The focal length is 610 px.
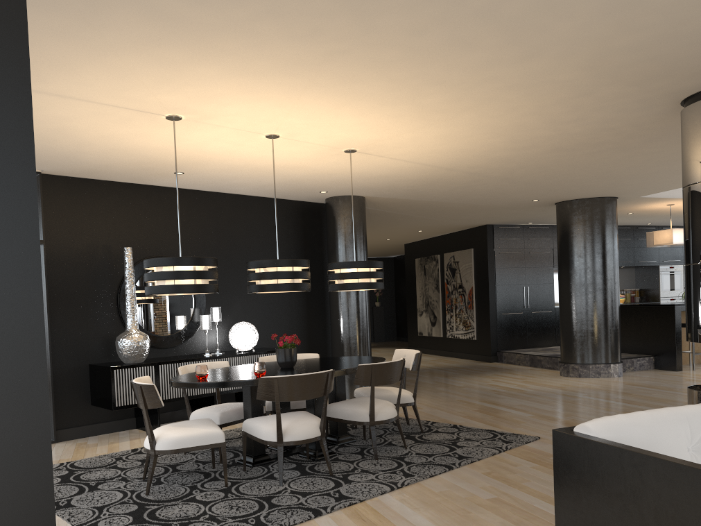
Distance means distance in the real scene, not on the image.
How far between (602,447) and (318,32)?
2.48 metres

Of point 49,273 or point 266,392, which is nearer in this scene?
point 266,392

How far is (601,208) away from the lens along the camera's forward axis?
30.7 ft

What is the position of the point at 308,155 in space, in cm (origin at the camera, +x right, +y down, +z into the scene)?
(-41, -103, 604)

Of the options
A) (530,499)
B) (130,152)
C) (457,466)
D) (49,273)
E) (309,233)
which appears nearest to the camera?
(530,499)

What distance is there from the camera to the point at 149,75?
3.87 m

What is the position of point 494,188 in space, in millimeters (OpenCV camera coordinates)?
(1903, -979, 8250)

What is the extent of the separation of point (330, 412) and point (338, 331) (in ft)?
10.3

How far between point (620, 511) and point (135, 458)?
431 cm

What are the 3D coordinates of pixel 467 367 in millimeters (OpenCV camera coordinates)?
(2200, 1957, 11358)

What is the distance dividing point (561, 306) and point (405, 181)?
3773 millimetres

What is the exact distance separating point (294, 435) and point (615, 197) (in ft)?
23.3

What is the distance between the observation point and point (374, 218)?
1074 cm

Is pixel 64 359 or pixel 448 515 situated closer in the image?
pixel 448 515

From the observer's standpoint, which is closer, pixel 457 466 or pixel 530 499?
pixel 530 499

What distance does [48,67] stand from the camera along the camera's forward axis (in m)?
3.68

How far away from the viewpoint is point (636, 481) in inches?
80.7

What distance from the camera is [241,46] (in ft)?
11.5

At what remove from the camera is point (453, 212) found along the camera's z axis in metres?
10.4

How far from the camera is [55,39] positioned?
333cm

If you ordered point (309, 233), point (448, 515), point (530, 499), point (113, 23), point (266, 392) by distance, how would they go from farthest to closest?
point (309, 233), point (266, 392), point (530, 499), point (448, 515), point (113, 23)

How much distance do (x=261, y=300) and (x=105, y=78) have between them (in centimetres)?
442

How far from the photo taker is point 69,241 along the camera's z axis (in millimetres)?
6411
